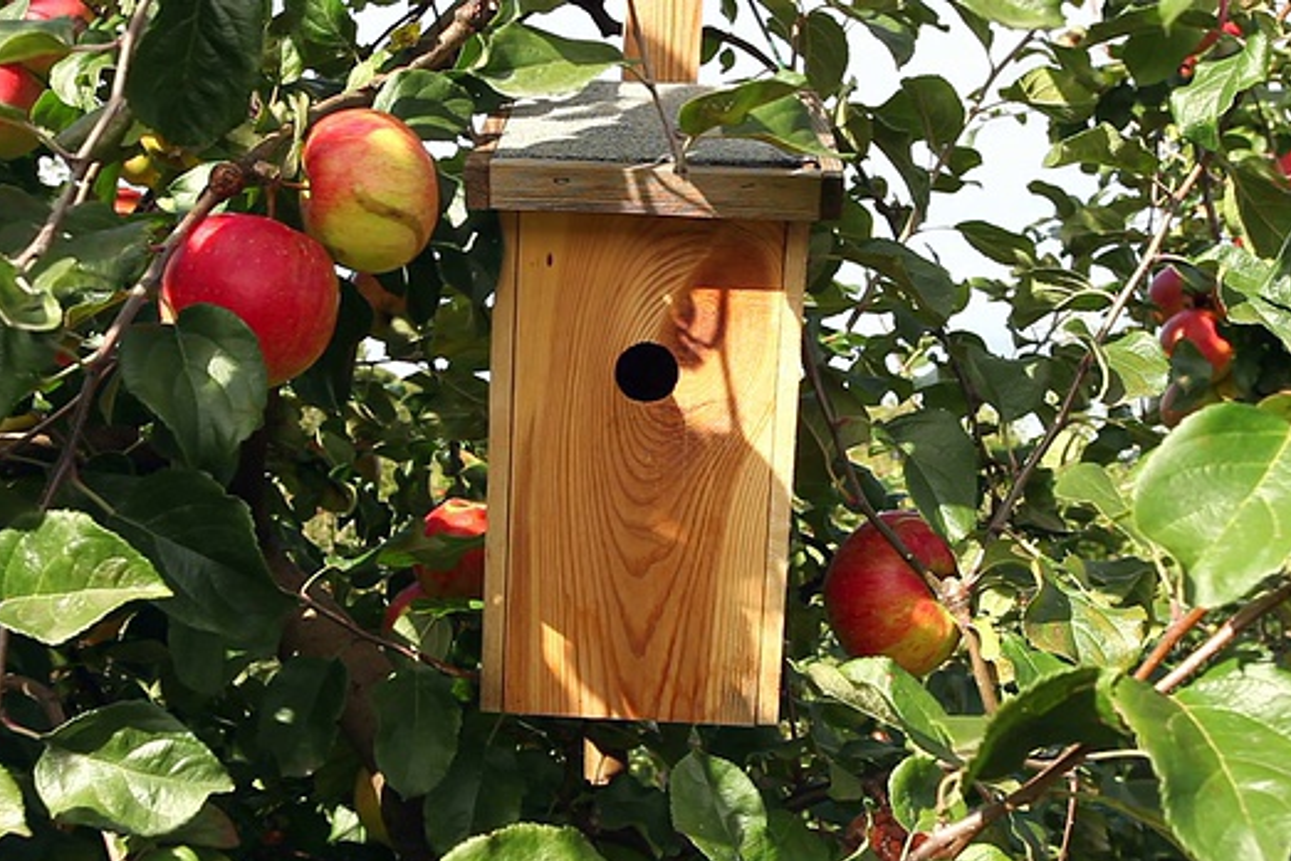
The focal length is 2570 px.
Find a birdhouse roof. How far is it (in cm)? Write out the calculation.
Pixel: (641, 162)
Edges: (483, 147), (839, 181)
Apparent size = sqrt((839 - 483)^2 + (181 - 147)^2) = 358 px
True size ≈ 15.9 cm
Depth = focal length * true size / apparent size = 2570 * 15.9 / 358 = 114.1 cm
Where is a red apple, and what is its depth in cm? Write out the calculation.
Pixel: (258, 285)
Edges: (186, 238), (332, 332)
Apparent size = sqrt((332 - 186)^2 + (332 - 238)^2) = 174 px
True size ≈ 7.4 cm
Depth = focal length * true size / apparent size = 2570 * 7.4 / 174 = 109.3 cm
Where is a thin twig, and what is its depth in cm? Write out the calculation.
Pixel: (1089, 357)
Edges: (990, 535), (1203, 159)
Apparent size = sqrt((1203 - 990)^2 + (535 - 159)^2) = 432 px
True size ≈ 23.0 cm
Depth = focal length * true size / apparent size = 2570 * 23.0 / 432 = 136.8 cm
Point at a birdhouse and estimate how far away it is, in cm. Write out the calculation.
Pixel: (641, 409)
Edges: (636, 716), (641, 87)
Apparent size = sqrt((641 - 636)^2 + (716 - 87)^2) = 629 px
True size ≈ 29.1 cm
Depth = focal length * true size / apparent size = 2570 * 29.1 / 629 = 118.9 cm
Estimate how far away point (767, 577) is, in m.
1.205
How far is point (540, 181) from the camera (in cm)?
114.0
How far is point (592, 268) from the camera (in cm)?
117.9
